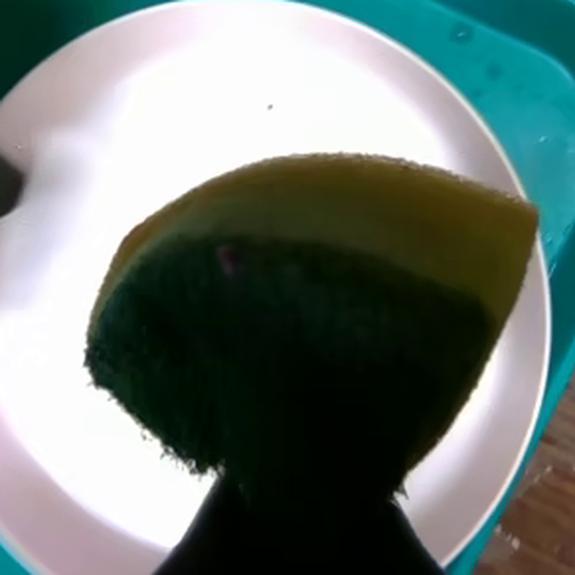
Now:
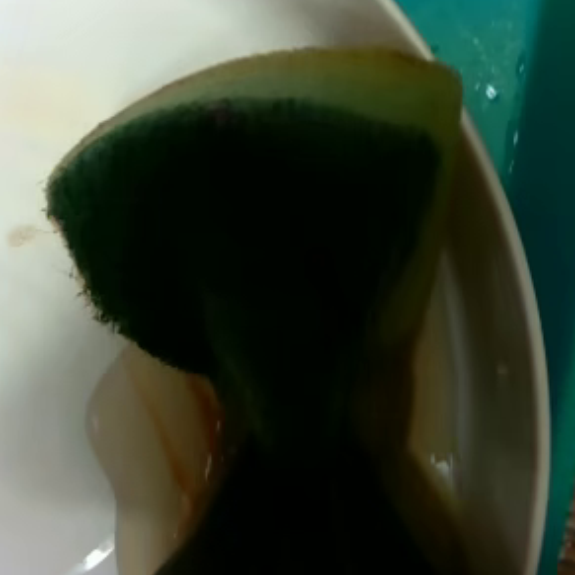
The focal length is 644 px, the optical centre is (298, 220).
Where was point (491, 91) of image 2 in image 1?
[548, 237]
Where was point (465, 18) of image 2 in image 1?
[545, 196]
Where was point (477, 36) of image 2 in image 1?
[549, 207]
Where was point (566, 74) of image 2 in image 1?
out of view
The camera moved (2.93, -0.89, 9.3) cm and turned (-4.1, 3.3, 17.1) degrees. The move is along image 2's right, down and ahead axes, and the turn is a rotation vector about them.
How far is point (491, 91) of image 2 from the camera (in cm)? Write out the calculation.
Same point in image 1: (548, 237)
Lens distortion: small
Without the rotation = (548, 237) rotated by (4.1, -3.3, -17.1) degrees = (495, 124)
Disparity in y = 124 - 91 = 33 px
Pixels from centre = 124 - 220 = -96 px
Depth = (focal length × move down - pixels from centre × move ahead) / disparity = (644 × (-0.89) - (-96) × 9.3) / 33 = (-573.16 - (-892.8)) / 33 = 319.64 / 33 = 9.7 cm
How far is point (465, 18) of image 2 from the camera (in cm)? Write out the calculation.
Same point in image 1: (545, 196)
Lens distortion: small
Without the rotation = (545, 196) rotated by (4.1, -3.3, -17.1) degrees = (481, 86)
Disparity in y = 86 - 18 = 68 px
Pixels from centre = 86 - 220 = -134 px
Depth = (focal length × move down - pixels from centre × move ahead) / disparity = (644 × (-0.89) - (-134) × 9.3) / 68 = (-573.16 - (-1246.2)) / 68 = 673.04 / 68 = 9.9 cm
